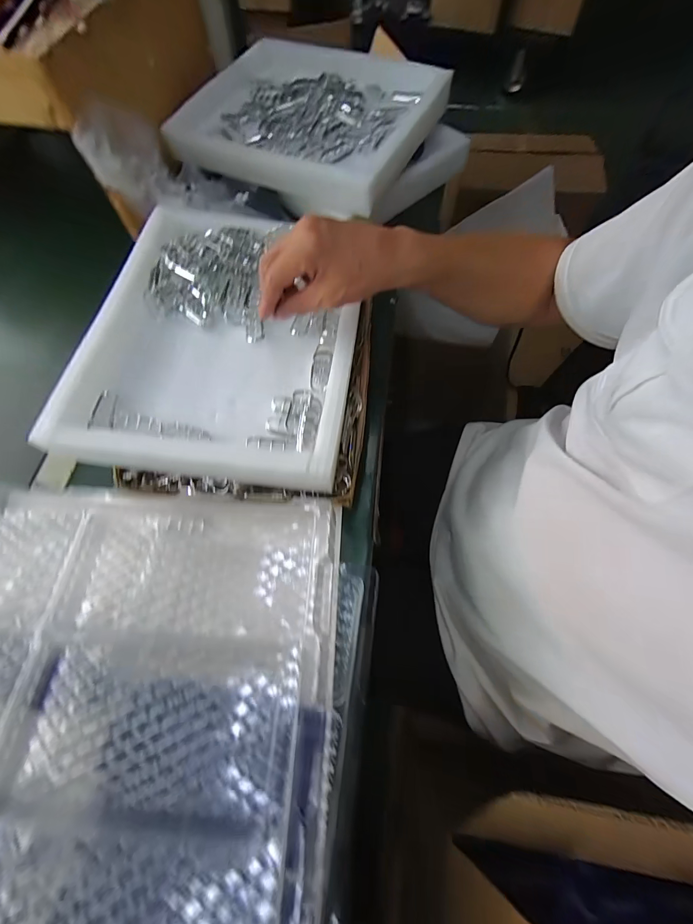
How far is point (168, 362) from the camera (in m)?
0.369
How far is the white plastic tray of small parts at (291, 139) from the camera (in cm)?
54.2
